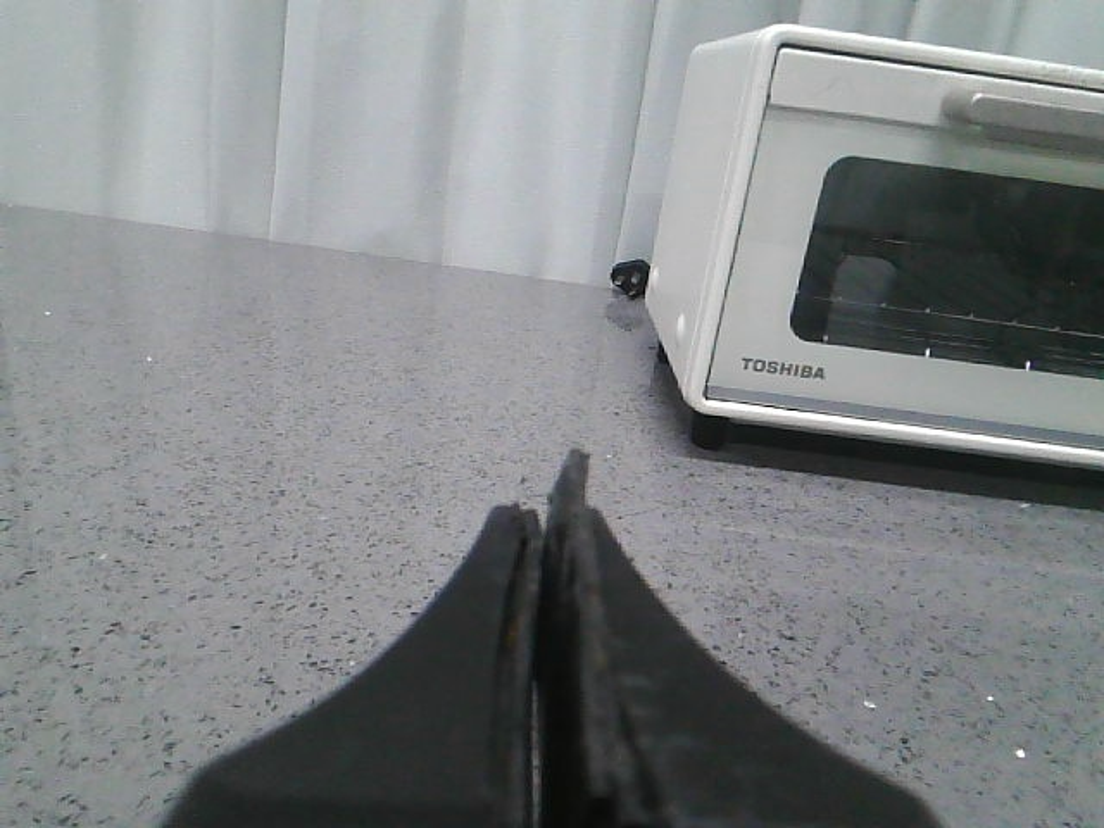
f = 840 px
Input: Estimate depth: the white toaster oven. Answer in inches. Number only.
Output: 16.4
